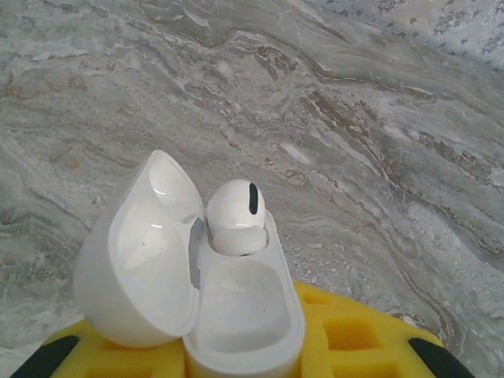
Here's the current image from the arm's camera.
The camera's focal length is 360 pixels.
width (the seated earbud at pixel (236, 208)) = 0.013 m
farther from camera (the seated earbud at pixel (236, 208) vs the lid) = The seated earbud
